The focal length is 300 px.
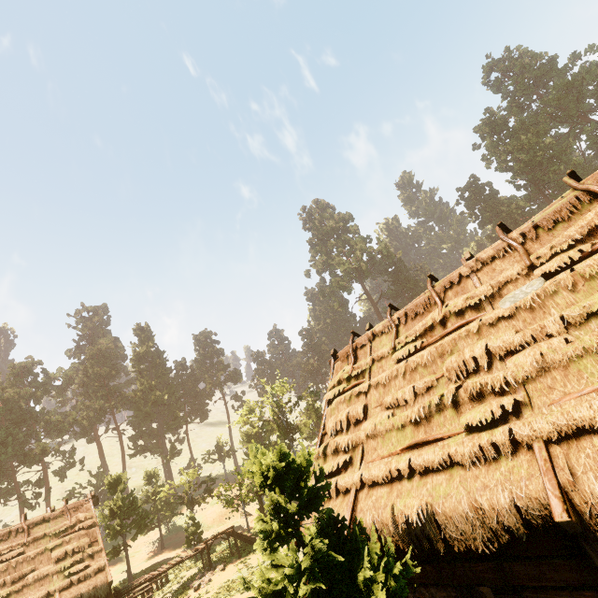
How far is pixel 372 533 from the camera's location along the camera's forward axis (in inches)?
179

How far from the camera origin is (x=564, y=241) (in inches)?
246

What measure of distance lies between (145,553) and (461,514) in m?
45.6

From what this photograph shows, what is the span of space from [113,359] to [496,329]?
236 feet

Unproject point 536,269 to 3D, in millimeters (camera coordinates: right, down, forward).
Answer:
(5107, -632, 6422)

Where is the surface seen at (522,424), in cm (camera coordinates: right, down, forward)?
(351, 197, 469)

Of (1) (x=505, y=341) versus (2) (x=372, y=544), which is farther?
(1) (x=505, y=341)

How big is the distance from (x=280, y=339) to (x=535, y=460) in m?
76.5

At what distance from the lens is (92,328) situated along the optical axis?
64.6 metres

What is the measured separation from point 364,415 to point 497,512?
13.6ft

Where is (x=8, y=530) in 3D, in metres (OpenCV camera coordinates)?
(-16.45, 13.11, 16.95)

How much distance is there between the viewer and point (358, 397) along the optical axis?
9.12m

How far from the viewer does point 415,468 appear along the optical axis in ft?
19.2

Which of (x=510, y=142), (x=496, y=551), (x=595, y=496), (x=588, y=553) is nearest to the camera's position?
(x=595, y=496)

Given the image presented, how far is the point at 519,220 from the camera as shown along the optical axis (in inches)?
2092

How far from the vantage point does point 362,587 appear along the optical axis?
4145 millimetres

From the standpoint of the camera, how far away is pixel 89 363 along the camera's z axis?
52188 mm

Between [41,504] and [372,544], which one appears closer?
[372,544]

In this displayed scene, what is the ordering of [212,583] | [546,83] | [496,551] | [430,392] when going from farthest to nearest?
[546,83] → [212,583] → [430,392] → [496,551]

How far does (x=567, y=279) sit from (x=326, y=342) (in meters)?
67.1

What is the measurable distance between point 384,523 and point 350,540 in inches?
39.3

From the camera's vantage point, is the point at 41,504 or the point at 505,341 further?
the point at 41,504

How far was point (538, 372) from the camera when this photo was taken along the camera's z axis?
5121 millimetres
